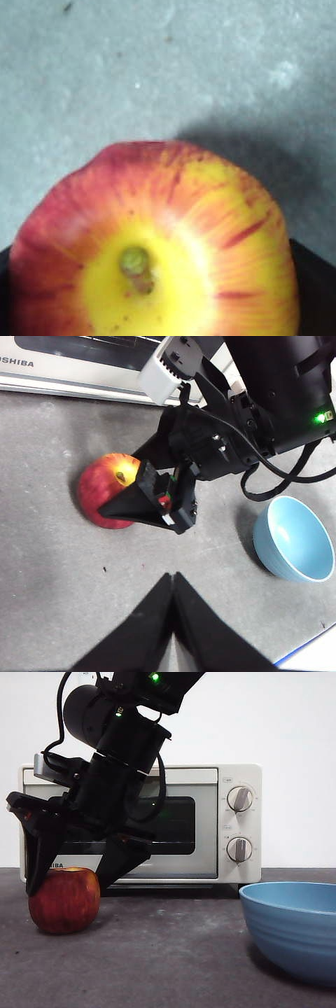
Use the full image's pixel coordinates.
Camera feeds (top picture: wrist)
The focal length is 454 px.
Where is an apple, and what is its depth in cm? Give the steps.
Position in the image: (154, 266)
Opposite edges: (11, 266), (294, 266)
Size in pixels = 294 - 11 = 283 px
Actual size ≈ 6.0 cm
Depth = focal length · actual size / size in pixels = 454 · 6.0 / 283 = 9.6 cm
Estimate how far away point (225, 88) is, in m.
0.150
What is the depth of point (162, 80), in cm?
15.4
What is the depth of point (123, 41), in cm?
15.8
